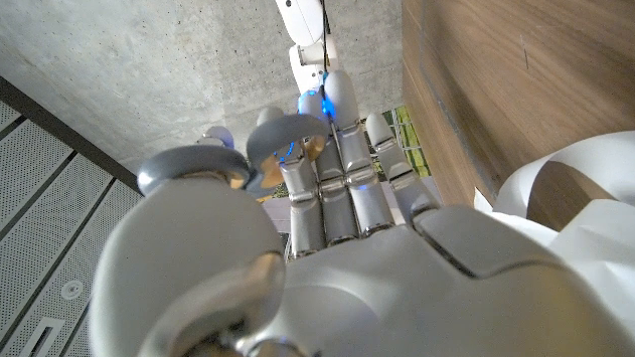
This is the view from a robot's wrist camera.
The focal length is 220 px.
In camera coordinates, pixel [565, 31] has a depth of 21.5 cm.
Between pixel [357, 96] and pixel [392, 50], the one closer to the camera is pixel [392, 50].
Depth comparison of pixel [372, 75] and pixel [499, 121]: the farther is pixel [372, 75].
